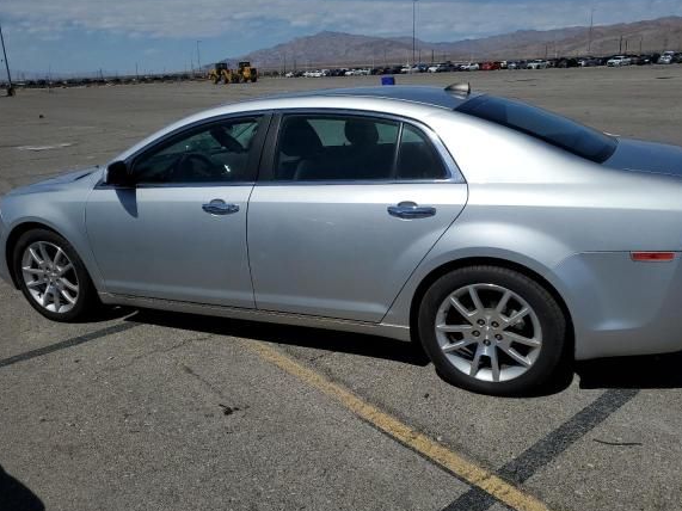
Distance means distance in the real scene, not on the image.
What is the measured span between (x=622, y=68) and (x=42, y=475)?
62190 mm

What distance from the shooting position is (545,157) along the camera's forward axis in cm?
335

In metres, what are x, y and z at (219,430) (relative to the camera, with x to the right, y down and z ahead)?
(-0.61, 0.87, 3.36)

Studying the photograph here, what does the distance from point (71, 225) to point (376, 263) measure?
2259 mm

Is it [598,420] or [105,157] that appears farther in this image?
[105,157]

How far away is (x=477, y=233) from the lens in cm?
331

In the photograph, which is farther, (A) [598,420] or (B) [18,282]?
(B) [18,282]

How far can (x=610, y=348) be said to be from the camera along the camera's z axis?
10.7ft

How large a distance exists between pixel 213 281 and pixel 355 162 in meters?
1.17

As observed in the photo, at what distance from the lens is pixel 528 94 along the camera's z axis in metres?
25.8

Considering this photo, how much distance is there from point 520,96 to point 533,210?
2362 cm

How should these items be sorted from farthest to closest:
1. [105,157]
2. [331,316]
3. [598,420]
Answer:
[105,157]
[331,316]
[598,420]

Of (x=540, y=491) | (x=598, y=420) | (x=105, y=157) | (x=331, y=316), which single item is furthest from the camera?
(x=105, y=157)

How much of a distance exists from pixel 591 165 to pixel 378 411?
1.65m

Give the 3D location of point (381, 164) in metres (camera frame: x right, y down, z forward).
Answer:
(0.22, -0.50, 3.66)

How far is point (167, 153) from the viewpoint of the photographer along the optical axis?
4384mm

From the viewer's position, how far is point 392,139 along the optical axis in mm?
3662

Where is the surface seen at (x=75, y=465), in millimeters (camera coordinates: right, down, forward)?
(-1229, 972, 3132)

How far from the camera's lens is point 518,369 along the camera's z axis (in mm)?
3452

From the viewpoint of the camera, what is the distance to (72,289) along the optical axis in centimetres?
481

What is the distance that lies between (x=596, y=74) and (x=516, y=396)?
45.5 metres

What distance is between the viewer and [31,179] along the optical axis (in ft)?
38.4
